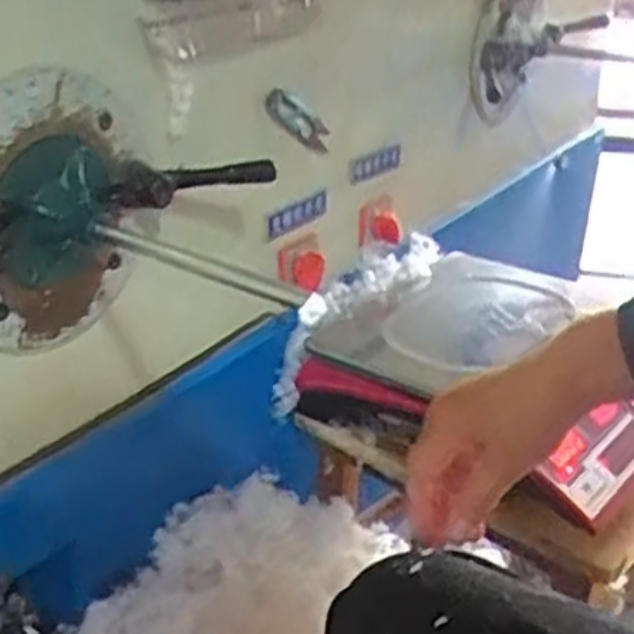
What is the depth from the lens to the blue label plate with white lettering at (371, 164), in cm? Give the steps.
Edges: (348, 175), (401, 153)
True size parallel to the image plane: about 6.3 cm
Size in pixels = sqrt((401 - 348)^2 + (175 - 153)^2) = 57 px
Focal length: about 920 px
Distance = focal length * true size / size in pixels = 920 * 6.3 / 57 = 101.7 cm
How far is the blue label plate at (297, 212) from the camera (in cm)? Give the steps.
Edges: (266, 229), (327, 200)
True size parallel to the image plane: about 6.8 cm
Size in pixels = sqrt((327 - 266)^2 + (229 - 200)^2) = 68 px
Distance = focal length * true size / size in pixels = 920 * 6.8 / 68 = 92.0 cm
